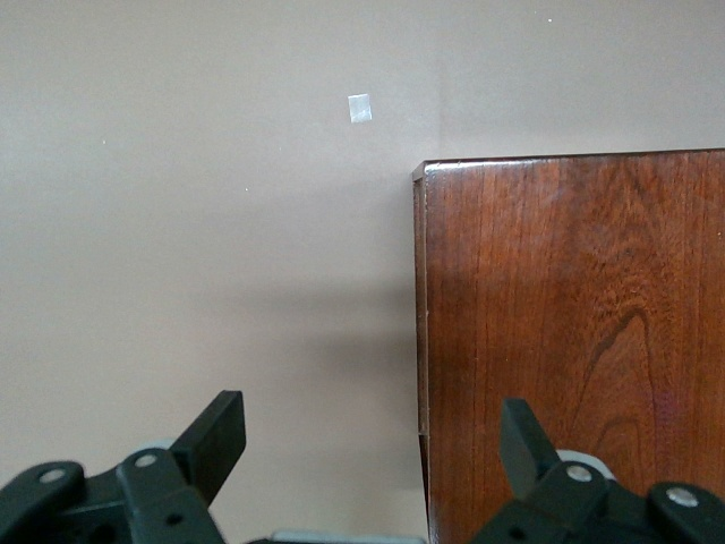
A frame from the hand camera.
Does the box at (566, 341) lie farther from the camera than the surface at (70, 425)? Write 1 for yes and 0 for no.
0

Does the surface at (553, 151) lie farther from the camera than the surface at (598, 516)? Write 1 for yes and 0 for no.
1

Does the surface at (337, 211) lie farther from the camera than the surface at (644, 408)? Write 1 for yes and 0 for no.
1

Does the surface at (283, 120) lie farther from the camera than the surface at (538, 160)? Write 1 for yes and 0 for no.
1

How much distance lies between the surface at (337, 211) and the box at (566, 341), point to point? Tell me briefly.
Just about 30.0 centimetres.

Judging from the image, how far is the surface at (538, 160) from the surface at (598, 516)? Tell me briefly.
26.5 centimetres or so.

